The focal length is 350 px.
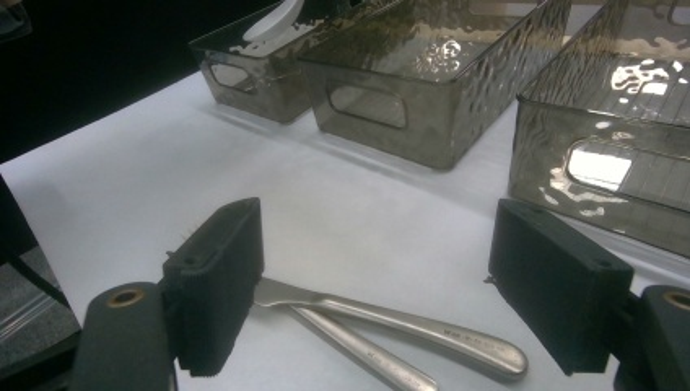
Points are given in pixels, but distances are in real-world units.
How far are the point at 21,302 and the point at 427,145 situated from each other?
1.59 meters

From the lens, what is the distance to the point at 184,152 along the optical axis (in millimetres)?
384

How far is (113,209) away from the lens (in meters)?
0.33

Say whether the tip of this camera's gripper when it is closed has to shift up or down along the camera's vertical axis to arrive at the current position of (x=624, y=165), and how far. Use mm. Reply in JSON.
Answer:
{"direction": "up", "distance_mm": 25}

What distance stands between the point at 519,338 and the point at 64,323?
145.0 centimetres

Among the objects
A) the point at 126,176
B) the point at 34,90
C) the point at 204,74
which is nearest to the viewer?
the point at 126,176

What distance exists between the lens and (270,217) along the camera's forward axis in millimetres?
283

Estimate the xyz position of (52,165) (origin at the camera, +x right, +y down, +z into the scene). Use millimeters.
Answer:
(-347, -38, 418)

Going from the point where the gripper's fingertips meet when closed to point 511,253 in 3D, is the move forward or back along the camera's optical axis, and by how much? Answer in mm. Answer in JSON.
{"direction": "back", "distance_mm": 21}

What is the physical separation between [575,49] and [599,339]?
0.25 m

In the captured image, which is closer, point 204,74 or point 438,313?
point 438,313

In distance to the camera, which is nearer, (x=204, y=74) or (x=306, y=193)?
(x=306, y=193)

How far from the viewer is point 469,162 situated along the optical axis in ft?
0.94

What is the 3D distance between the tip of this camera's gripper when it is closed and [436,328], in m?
0.10

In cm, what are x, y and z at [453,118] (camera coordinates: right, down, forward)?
(7.8, -5.6, 25.1)

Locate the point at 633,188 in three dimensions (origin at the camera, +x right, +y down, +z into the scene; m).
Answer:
(0.155, -0.005, 0.187)

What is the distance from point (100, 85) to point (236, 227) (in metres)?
0.77

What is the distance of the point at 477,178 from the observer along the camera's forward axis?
27.0 cm

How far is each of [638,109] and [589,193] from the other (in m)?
0.15

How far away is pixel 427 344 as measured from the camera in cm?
18.5

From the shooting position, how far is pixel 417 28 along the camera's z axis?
0.43m

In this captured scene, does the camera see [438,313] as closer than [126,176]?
Yes

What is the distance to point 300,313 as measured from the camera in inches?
8.16

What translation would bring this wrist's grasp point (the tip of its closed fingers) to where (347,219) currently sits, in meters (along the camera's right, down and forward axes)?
(-0.006, 0.008, 0.153)

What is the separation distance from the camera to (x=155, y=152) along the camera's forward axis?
0.40m

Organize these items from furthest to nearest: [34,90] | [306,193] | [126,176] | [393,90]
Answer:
[34,90]
[126,176]
[306,193]
[393,90]

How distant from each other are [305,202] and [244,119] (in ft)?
0.59
